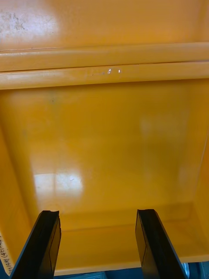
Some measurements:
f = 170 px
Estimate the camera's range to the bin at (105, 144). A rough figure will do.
Its depth is about 25 cm.
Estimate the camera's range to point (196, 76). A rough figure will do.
Its depth is about 16 cm.
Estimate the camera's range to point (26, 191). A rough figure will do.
Its depth is about 28 cm.
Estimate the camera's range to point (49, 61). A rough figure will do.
Its depth is about 15 cm.
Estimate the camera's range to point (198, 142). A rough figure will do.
Its depth is about 26 cm.
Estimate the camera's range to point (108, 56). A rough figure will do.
Its depth is about 15 cm.
